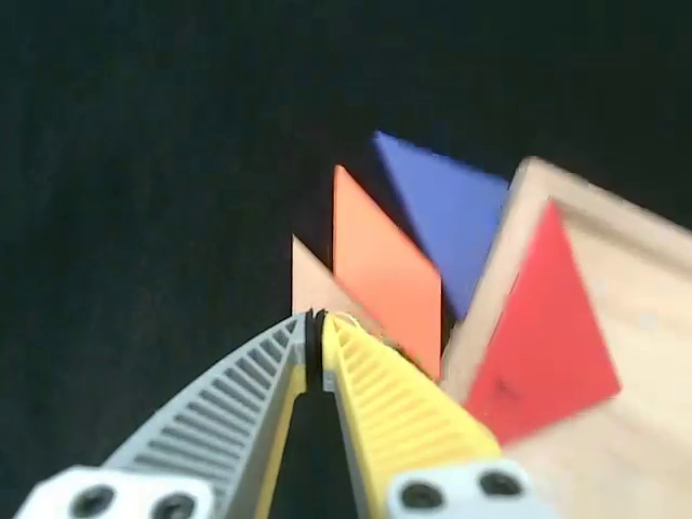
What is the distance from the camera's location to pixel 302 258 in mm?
162

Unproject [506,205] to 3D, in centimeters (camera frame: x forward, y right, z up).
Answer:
(16.8, 5.9, 1.6)

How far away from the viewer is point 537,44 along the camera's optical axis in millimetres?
177

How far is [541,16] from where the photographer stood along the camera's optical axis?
17.7cm

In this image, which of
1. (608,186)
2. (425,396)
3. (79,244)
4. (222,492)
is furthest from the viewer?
(608,186)

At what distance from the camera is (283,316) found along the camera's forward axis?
16.3 centimetres

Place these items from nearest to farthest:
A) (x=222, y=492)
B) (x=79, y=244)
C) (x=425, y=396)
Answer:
(x=222, y=492) → (x=425, y=396) → (x=79, y=244)

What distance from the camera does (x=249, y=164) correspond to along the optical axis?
16.4 cm

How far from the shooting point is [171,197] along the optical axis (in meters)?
0.161

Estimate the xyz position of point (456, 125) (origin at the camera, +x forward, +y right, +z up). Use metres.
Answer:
(0.172, 0.043, 0.044)

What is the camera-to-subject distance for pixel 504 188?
0.170 meters

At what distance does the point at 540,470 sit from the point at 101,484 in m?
0.142

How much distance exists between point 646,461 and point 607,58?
0.143 meters

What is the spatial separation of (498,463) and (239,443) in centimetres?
4.2

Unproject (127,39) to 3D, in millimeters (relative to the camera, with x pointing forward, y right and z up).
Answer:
(161, -68, 70)

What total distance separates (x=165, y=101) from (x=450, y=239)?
104mm

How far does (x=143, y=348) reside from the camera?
0.157 meters

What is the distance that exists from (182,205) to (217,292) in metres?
0.031

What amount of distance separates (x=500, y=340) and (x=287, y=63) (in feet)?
0.381

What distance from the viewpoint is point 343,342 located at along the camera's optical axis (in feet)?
0.399

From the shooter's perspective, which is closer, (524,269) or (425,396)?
(425,396)

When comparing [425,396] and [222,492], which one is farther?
[425,396]

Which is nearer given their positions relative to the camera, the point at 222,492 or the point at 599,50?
the point at 222,492
